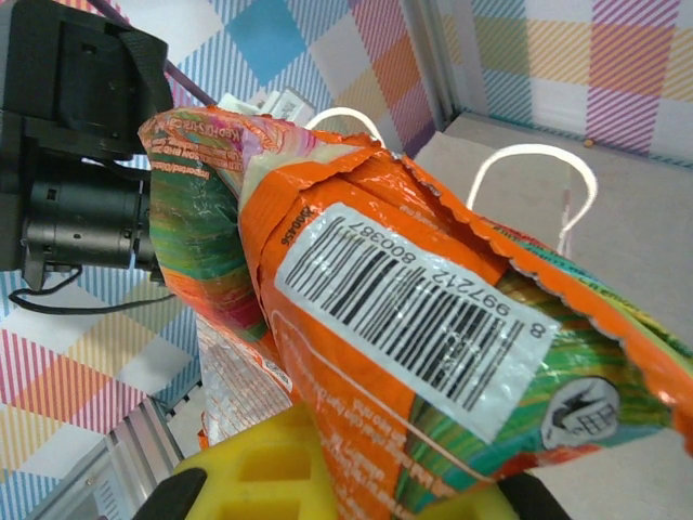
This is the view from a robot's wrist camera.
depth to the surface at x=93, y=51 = 19 centimeters.
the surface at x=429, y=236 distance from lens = 6 centimeters.
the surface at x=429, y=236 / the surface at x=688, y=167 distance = 66 centimeters.
